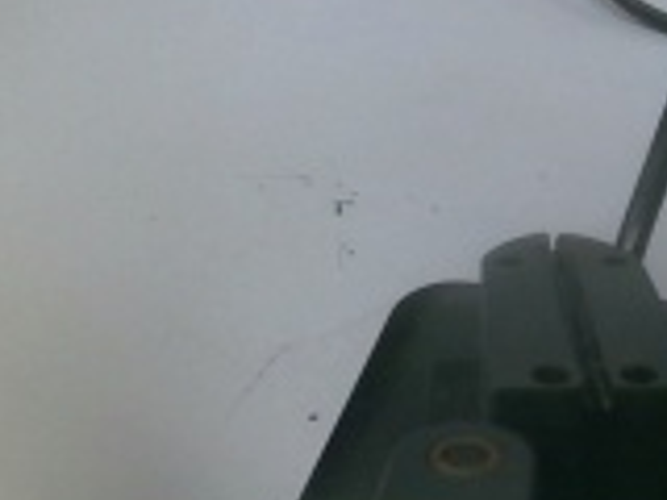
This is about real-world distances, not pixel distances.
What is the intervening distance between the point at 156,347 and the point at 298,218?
6.1 cm

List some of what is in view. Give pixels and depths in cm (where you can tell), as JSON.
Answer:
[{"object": "adapter", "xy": [531, 397], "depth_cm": 8.4}, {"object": "cable", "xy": [664, 147]}]

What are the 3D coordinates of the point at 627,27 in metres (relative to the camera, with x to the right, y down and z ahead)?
(0.118, -0.090, 0.351)

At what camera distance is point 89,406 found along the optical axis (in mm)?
228

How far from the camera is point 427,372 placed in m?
0.116

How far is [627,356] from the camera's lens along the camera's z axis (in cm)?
8.7

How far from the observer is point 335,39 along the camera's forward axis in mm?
383

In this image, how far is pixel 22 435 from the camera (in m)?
0.225

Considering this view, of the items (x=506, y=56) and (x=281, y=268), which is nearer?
(x=281, y=268)

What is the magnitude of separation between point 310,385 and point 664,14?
0.719 feet

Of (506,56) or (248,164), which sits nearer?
(248,164)

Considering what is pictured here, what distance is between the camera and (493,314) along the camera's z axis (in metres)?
0.104

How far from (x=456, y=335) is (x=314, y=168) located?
0.182m

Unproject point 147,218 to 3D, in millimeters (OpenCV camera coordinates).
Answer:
(-56, -10, 293)

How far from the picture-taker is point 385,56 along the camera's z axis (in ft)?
1.191

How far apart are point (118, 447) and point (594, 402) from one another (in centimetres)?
15.4

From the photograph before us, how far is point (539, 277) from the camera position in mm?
120
